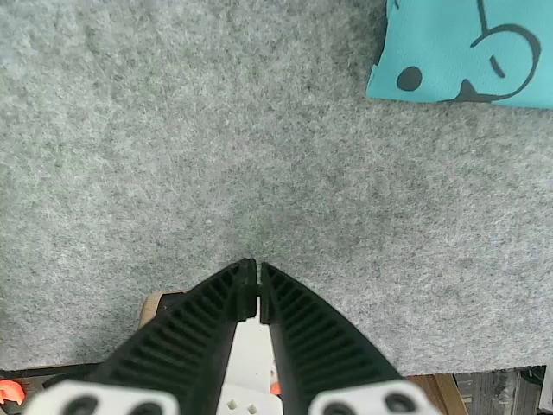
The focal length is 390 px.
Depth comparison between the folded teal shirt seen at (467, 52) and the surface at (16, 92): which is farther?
the surface at (16, 92)
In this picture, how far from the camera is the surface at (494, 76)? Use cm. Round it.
~15 cm
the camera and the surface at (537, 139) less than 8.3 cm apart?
no
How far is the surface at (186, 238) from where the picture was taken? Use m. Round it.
~0.22 m
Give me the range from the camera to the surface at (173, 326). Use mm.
~98 mm
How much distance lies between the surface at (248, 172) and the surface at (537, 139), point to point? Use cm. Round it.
~14 cm
